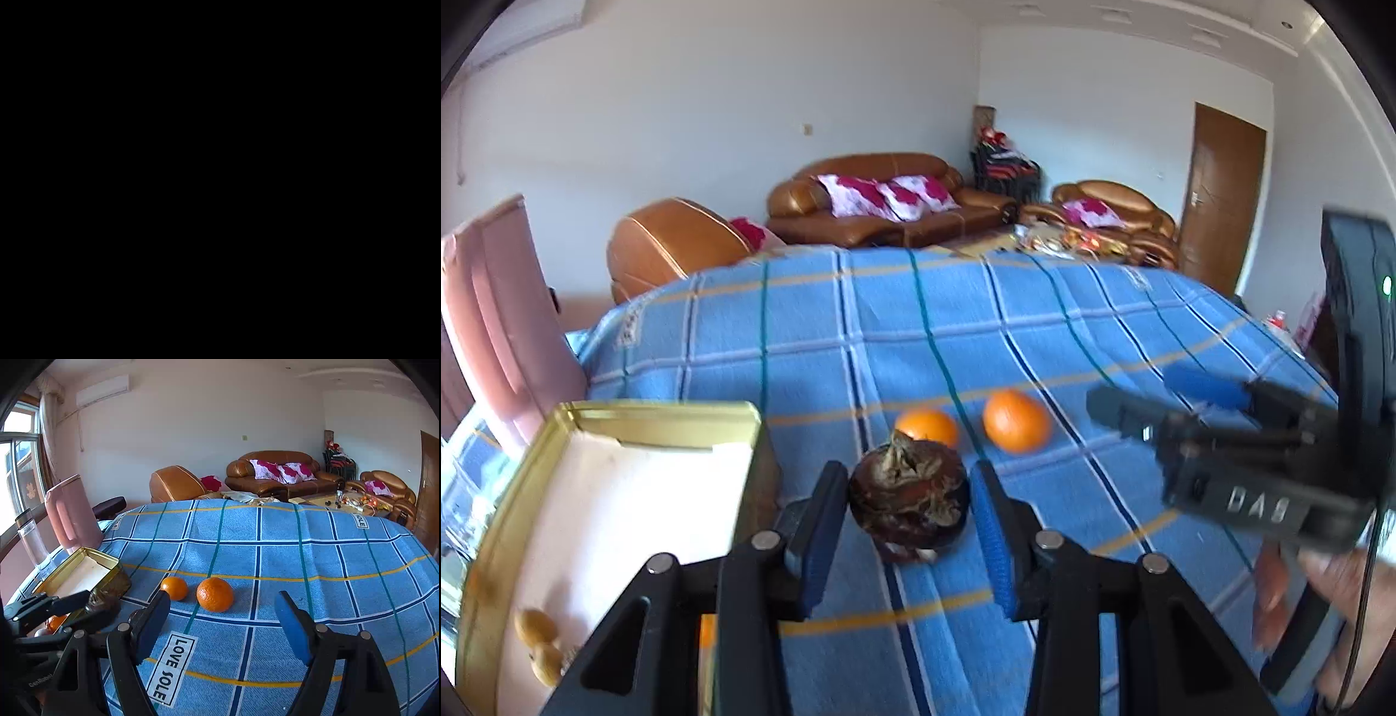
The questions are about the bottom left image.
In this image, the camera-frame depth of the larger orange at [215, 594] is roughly 19.8 cm.
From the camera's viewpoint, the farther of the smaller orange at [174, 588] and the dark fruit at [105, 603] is the smaller orange.
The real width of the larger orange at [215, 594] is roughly 4.8 cm.
